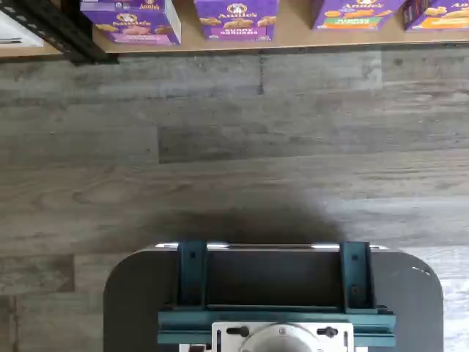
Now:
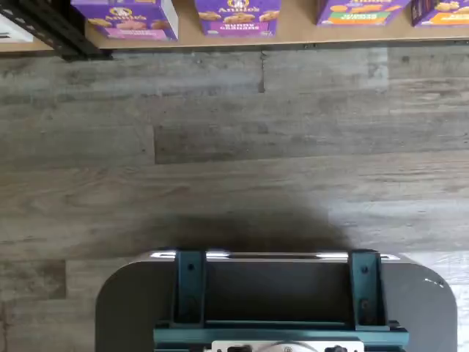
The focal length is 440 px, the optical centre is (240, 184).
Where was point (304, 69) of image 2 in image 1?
[301, 72]
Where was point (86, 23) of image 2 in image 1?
[93, 28]
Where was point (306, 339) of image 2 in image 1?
[300, 321]
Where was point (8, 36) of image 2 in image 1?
[20, 41]
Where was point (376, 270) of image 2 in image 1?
[365, 258]
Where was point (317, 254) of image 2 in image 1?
[312, 245]
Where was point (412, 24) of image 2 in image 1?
[404, 28]
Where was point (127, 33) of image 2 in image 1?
[132, 38]
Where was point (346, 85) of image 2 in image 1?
[342, 87]
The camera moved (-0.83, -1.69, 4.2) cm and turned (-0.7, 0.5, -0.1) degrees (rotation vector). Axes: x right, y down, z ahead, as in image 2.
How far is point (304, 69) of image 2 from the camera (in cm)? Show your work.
In image 1: (301, 72)
Lens distortion: small
Without the rotation = (301, 72) rotated by (0.7, -0.5, 0.1) degrees = (297, 66)
Parallax in x = 297 − 304 = -7 px, too small to triangulate
Depth ≈ 94.3 cm
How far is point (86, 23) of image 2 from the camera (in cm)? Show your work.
In image 1: (93, 28)
Lens distortion: small
Without the rotation = (93, 28) rotated by (0.7, -0.5, 0.1) degrees = (88, 21)
Parallax in x = 88 − 86 = 2 px, too small to triangulate
Depth ≈ 87.1 cm
